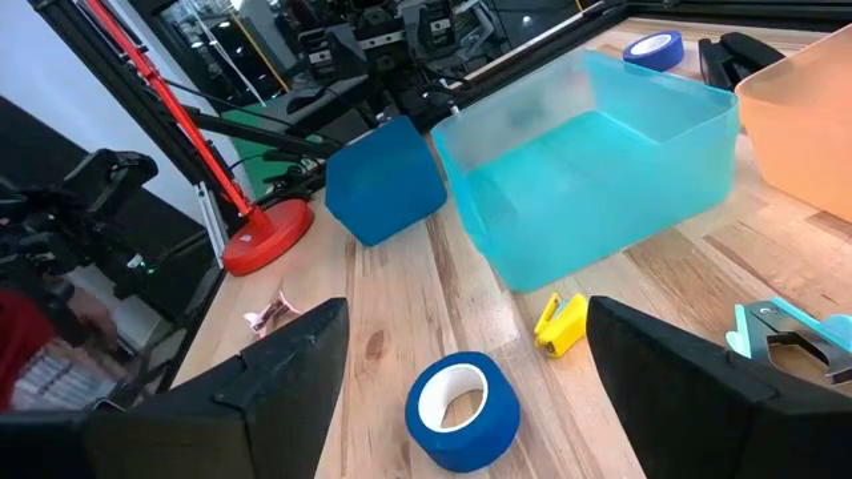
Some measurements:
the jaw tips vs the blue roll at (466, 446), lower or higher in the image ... higher
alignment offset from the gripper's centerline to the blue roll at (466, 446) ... 0.7cm right; 12.4cm down
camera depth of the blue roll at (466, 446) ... 22.5cm
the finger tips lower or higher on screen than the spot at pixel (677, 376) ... higher
